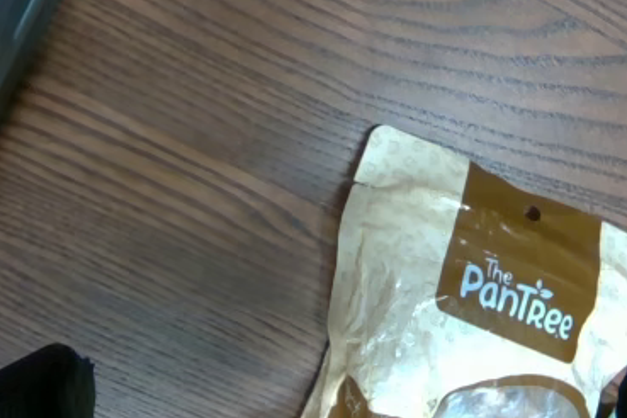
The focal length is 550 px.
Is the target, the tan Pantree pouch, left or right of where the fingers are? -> From what I can see, right.
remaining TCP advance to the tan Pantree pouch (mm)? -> Something like 103 millimeters.
